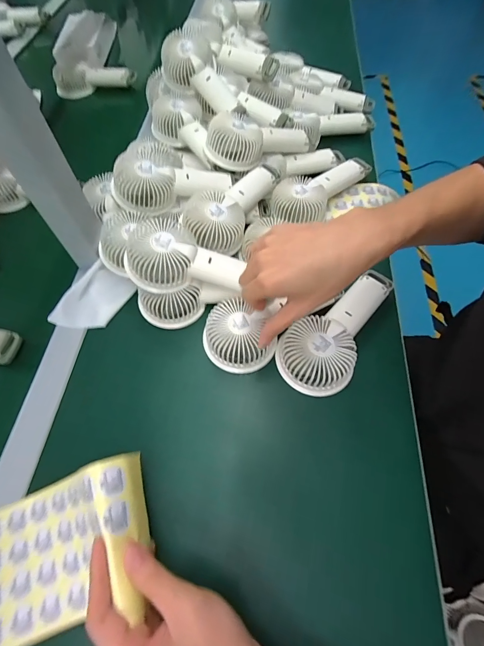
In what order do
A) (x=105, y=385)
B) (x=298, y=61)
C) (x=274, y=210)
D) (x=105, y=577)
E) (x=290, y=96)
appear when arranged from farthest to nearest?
(x=298, y=61)
(x=290, y=96)
(x=274, y=210)
(x=105, y=385)
(x=105, y=577)

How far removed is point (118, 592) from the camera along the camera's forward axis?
226 millimetres

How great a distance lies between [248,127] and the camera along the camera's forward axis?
1.510 ft

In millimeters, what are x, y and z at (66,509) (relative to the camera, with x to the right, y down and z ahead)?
(-162, 172, 290)

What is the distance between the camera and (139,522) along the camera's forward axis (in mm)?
265

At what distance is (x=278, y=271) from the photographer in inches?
11.06

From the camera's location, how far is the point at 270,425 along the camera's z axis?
0.418 metres

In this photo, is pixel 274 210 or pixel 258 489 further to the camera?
pixel 274 210

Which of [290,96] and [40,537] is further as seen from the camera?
[290,96]

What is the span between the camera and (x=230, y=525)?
32.9 centimetres

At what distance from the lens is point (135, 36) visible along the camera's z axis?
52.29 inches

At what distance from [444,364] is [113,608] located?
37.6cm

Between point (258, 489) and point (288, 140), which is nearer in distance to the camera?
point (258, 489)

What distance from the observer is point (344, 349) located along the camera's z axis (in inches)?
13.94

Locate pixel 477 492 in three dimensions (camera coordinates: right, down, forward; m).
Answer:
(0.200, 0.144, 0.284)

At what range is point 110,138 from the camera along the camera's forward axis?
27.80 inches

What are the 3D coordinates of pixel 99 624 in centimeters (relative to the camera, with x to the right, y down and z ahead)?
(-9.5, 19.9, 21.1)

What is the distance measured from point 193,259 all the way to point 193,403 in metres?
0.187

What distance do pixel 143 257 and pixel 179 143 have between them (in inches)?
10.81

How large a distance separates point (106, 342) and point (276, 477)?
0.904ft

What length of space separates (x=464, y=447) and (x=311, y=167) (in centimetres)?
43.6

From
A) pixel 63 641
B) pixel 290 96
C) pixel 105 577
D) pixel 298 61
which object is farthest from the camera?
pixel 298 61

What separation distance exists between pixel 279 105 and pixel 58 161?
421 millimetres
